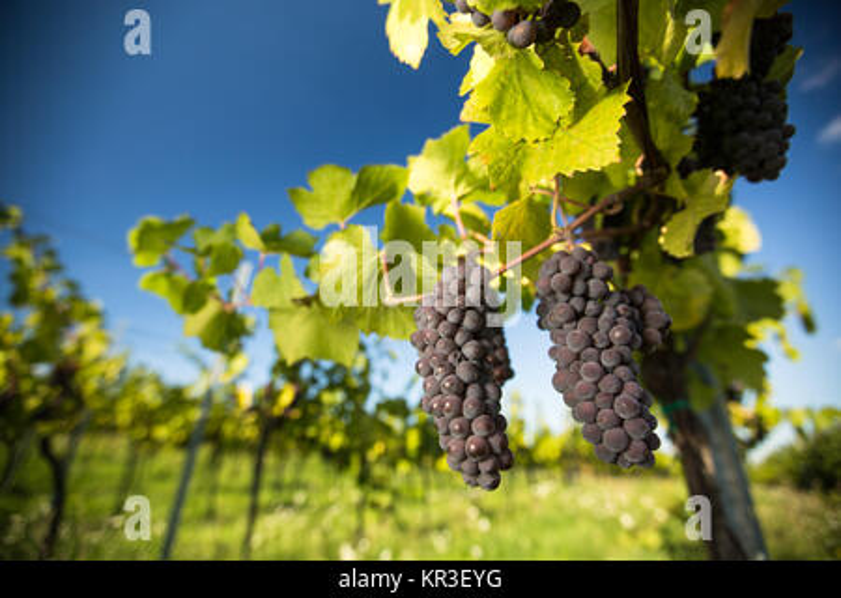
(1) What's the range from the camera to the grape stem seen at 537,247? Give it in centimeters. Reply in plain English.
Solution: Along the camera's viewing axis, the grape stem seen at 537,247 is 28.5 cm out.
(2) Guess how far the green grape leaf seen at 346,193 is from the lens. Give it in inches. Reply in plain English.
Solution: The green grape leaf seen at 346,193 is at a depth of 15.0 in.
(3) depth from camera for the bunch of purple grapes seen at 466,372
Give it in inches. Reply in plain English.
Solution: Relative to the camera, the bunch of purple grapes seen at 466,372 sits at a depth of 10.1 in.
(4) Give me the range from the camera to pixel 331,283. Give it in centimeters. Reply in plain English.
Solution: From the lens, pixel 331,283 is about 37.0 cm away.
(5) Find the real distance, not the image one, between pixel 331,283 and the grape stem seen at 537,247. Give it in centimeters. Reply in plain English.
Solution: The distance from pixel 331,283 to the grape stem seen at 537,247 is 16.5 cm.
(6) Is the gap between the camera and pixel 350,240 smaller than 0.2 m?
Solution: no
